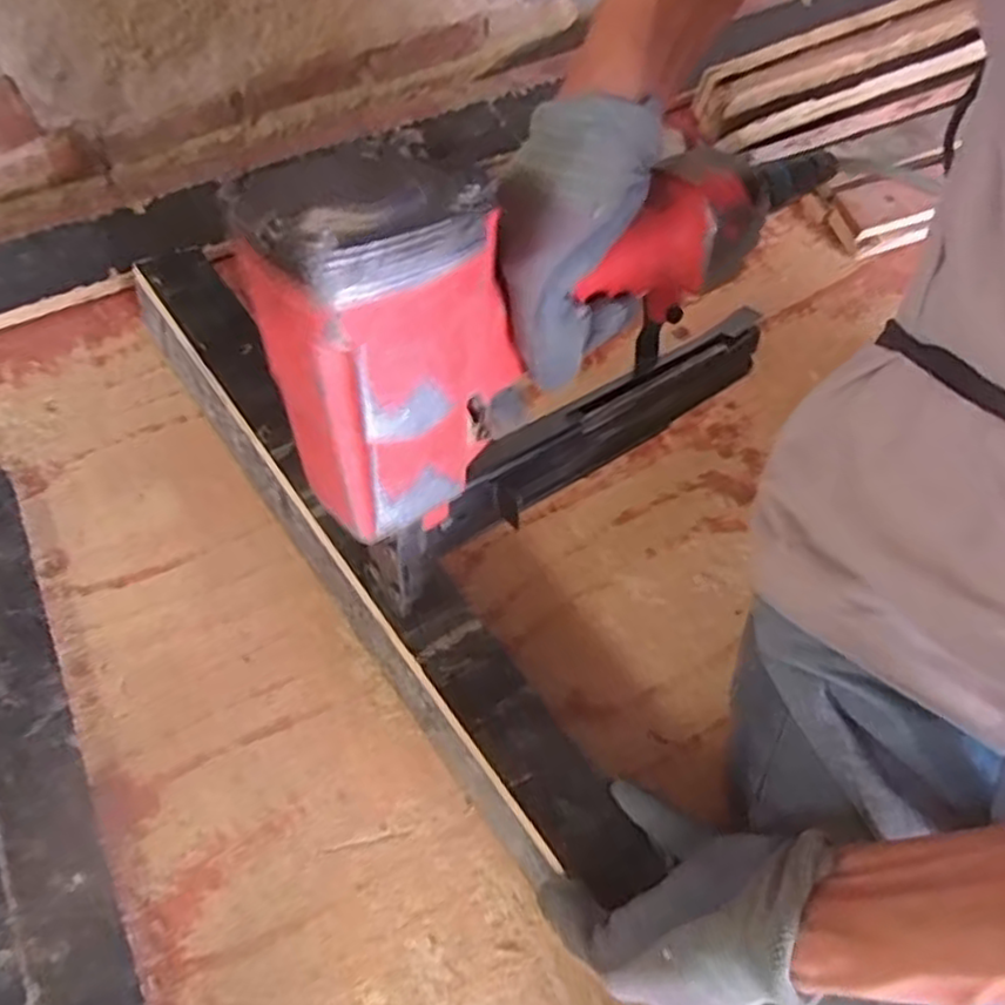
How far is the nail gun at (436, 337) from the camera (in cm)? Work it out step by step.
Endpoints: (232, 185), (825, 181)
True size: about 29.1 cm
Apparent size = sqrt((825 - 232)^2 + (185 - 181)^2) = 593 px
Focal length: about 790 px
Depth = focal length * true size / apparent size = 790 * 29.1 / 593 = 38.8 cm
